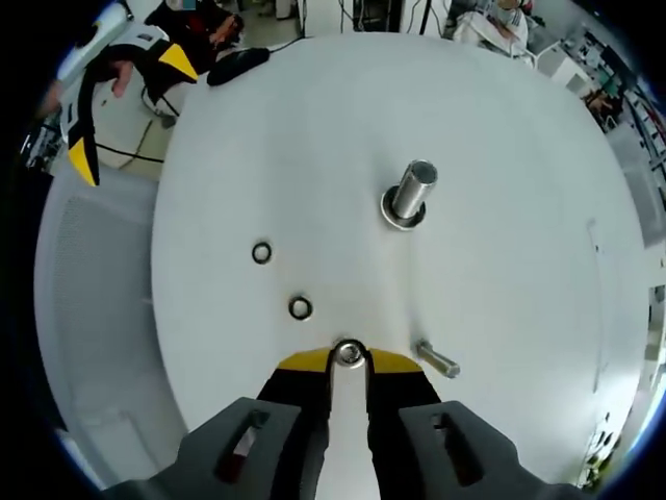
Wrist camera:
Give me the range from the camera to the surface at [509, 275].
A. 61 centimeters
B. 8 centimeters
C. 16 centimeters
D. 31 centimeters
C
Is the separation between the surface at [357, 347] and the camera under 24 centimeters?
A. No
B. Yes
B
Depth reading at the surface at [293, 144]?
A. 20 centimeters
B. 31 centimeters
A
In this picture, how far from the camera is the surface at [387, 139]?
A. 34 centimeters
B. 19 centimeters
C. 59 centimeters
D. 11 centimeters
B
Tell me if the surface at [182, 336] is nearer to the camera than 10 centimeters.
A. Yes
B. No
B
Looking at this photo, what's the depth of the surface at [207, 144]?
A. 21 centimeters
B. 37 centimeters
A
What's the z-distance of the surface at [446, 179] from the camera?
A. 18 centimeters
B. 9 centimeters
A
